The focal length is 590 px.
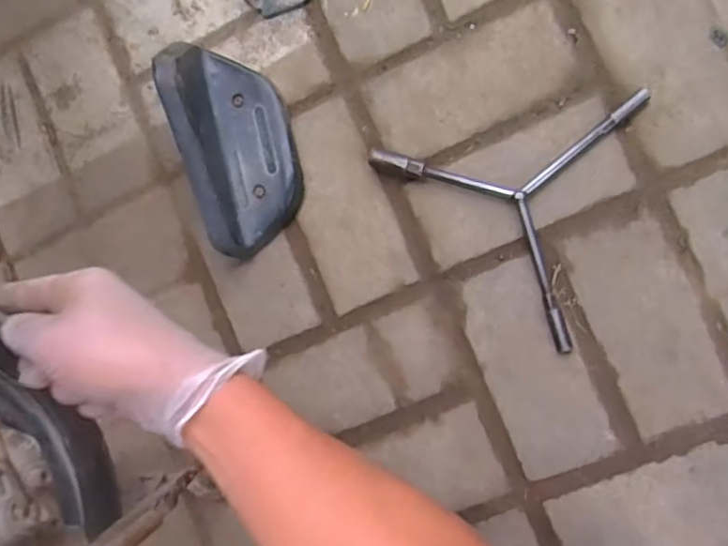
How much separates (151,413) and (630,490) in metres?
0.385

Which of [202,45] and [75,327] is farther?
[202,45]

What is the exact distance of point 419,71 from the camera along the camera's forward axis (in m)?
0.525

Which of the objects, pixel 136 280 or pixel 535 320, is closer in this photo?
pixel 535 320

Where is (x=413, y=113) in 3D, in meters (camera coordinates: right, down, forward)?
(0.044, -0.141, 0.524)

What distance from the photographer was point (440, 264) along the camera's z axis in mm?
519

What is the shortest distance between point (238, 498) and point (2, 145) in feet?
1.673

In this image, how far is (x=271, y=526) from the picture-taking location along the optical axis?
0.935ft

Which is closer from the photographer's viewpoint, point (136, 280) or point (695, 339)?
point (695, 339)

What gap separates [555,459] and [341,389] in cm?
19.6

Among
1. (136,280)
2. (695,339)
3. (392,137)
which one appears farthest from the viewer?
(136,280)

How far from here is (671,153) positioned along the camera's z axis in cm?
46.8

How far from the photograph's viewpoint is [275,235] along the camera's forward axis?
0.557 metres

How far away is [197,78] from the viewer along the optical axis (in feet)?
1.798

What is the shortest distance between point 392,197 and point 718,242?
0.894 ft

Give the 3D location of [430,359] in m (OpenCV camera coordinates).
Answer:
(0.059, 0.077, 0.522)

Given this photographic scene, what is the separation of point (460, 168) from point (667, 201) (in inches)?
6.82

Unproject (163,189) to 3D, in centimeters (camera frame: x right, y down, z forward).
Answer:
(-19.3, -8.0, 59.2)

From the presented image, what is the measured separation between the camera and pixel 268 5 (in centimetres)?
55.8

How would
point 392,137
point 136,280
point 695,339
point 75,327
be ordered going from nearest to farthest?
point 75,327, point 695,339, point 392,137, point 136,280

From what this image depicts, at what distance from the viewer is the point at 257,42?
563 mm

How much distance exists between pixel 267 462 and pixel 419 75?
0.368 meters

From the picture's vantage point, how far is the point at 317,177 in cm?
54.7
